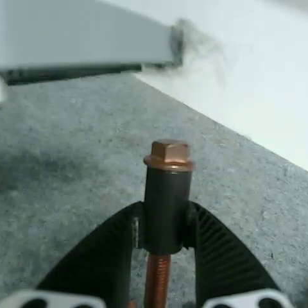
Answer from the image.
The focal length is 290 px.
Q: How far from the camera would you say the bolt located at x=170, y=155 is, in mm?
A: 115 mm
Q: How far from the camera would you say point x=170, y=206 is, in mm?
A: 116 mm
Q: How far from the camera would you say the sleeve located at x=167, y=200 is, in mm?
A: 115 mm
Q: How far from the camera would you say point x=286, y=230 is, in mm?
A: 310 mm
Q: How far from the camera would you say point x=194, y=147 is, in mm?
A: 416 mm
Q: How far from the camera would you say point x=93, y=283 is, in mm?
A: 80 mm
